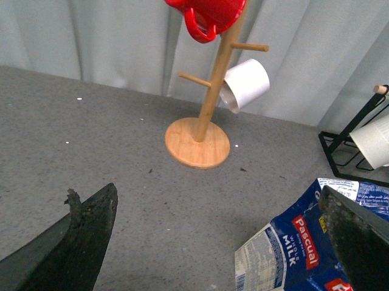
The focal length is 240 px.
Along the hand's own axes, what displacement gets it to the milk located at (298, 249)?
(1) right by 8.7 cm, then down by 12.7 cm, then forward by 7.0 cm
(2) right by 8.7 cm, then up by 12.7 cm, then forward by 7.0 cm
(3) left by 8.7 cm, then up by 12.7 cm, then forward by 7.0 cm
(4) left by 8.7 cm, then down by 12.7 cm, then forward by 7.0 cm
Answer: 1
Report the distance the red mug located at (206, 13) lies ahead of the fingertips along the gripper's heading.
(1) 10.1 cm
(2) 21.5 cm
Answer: 2
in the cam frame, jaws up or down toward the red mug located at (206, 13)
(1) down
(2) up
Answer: 2
